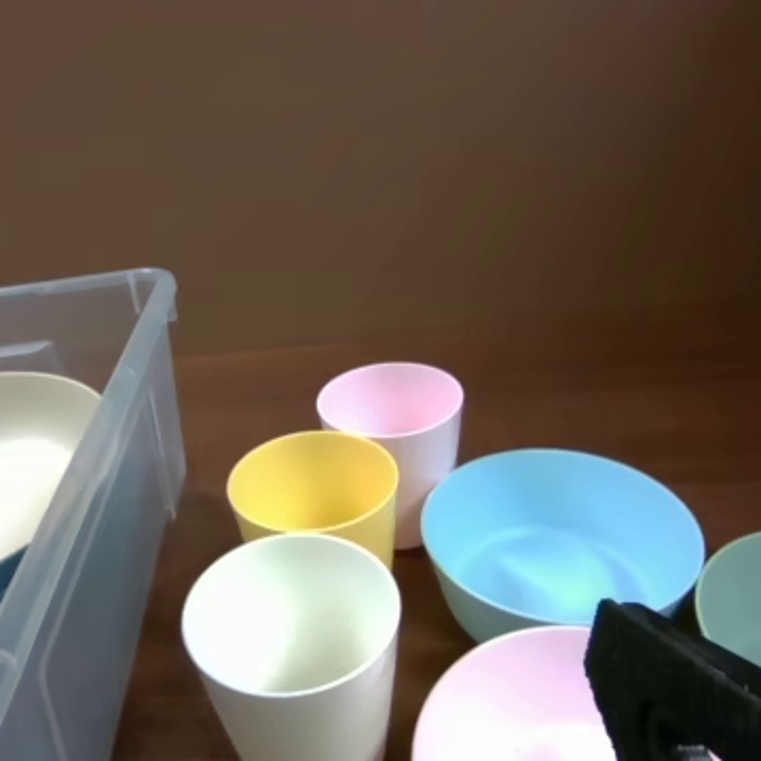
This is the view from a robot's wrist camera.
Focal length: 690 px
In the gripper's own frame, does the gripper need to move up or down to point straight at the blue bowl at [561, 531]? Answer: down
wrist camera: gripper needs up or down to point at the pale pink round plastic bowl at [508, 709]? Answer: down
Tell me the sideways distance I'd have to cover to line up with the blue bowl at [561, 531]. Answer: 14.8 cm right
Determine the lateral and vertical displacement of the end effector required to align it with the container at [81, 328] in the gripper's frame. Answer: 13.4 cm left and 8.8 cm down
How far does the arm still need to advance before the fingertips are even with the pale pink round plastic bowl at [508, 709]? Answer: 11.1 cm
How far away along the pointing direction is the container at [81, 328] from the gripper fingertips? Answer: 35.5 cm
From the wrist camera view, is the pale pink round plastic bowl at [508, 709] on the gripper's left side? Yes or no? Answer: no
